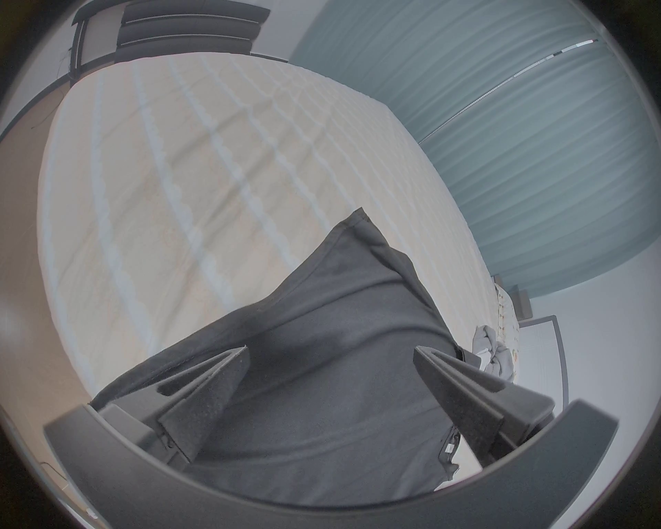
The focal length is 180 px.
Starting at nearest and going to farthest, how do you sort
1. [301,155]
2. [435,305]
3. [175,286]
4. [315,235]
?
[175,286] → [315,235] → [301,155] → [435,305]

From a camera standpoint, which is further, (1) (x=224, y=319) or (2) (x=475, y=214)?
(2) (x=475, y=214)

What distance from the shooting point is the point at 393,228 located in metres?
0.337

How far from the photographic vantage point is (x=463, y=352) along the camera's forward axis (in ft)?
1.111

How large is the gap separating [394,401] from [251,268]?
0.253 metres

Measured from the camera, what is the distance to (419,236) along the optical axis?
399 millimetres

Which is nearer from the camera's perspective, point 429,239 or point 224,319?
point 224,319

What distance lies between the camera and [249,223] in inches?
7.01

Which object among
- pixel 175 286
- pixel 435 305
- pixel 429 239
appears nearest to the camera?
pixel 175 286

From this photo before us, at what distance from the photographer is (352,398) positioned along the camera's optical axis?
174mm

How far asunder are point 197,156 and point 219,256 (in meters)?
0.129

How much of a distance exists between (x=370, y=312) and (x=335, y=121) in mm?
441

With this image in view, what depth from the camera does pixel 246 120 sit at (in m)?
0.213

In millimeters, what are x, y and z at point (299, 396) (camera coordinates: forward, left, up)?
(145, 29, -125)

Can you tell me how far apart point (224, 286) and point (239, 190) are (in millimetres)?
109

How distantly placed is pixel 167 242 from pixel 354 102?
77.0cm

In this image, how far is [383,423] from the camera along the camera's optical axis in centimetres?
18.2

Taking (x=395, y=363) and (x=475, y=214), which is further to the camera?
(x=475, y=214)

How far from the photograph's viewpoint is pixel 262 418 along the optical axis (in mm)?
119

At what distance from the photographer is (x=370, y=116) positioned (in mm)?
568

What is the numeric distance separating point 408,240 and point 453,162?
4.145 ft

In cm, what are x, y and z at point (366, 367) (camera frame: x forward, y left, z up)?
(19.8, -4.4, -12.5)

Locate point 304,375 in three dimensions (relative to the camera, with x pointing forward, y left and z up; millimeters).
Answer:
(154, 25, -107)
